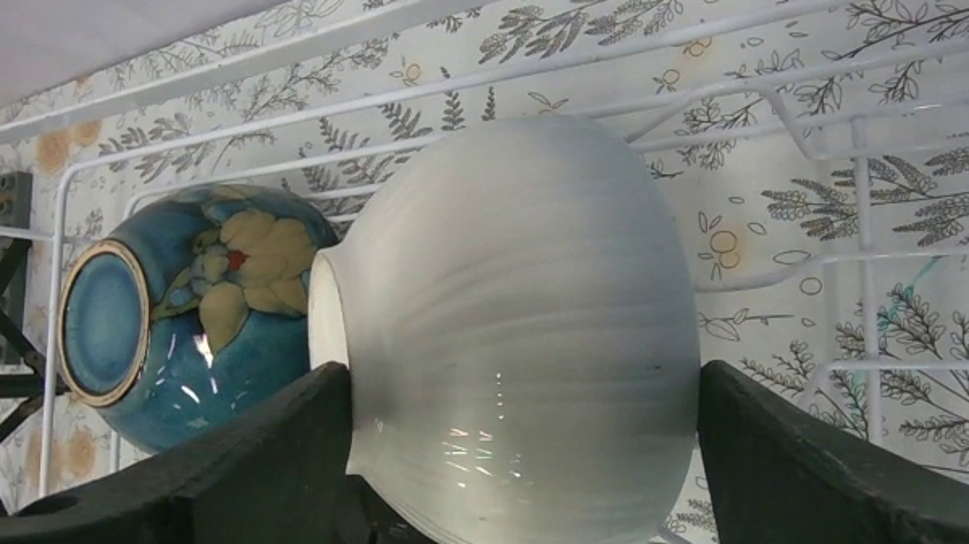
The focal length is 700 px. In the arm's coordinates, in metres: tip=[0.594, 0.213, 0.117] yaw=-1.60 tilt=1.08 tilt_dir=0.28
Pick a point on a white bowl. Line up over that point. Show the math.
White bowl: pixel (532, 349)
Where the gripper would land: (524, 377)
Offset right in the image ≈ 0.010 m
Offset up in the image ≈ 0.005 m
Image right, in the arm's axes = (cos(yaw), sin(yaw)) = (cos(-1.60), sin(-1.60)) = (-0.029, -1.000)
Image up, in the arm's axes = (-sin(yaw), cos(yaw)) = (1.000, -0.029)
Move = offset right × image right + offset up × image up = 0.010 × (-0.029, -1.000) + 0.005 × (1.000, -0.029) = (0.005, -0.010) m
Goal = tip + move = (0.594, 0.213) + (0.005, -0.010) = (0.599, 0.203) m
Length of the move = √(0.005² + (-0.010)²) = 0.011 m
Lined up before moving (within 0.02 m)? 0.011 < 0.02, so yes
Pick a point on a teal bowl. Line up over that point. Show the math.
Teal bowl: pixel (184, 307)
Where the gripper would land: (524, 377)
Offset right in the image ≈ -0.146 m
Offset up in the image ≈ 0.024 m
Image right, in the arm's axes = (cos(yaw), sin(yaw)) = (cos(-1.60), sin(-1.60)) = (-0.029, -1.000)
Image up, in the arm's axes = (-sin(yaw), cos(yaw)) = (1.000, -0.029)
Move = offset right × image right + offset up × image up = -0.146 × (-0.029, -1.000) + 0.024 × (1.000, -0.029) = (0.028, 0.145) m
Goal = tip + move = (0.594, 0.213) + (0.028, 0.145) = (0.622, 0.358) m
Length of the move = √(0.028² + 0.145²) = 0.148 m
Lined up before moving (within 0.02 m)? 0.148 ≥ 0.02, so no
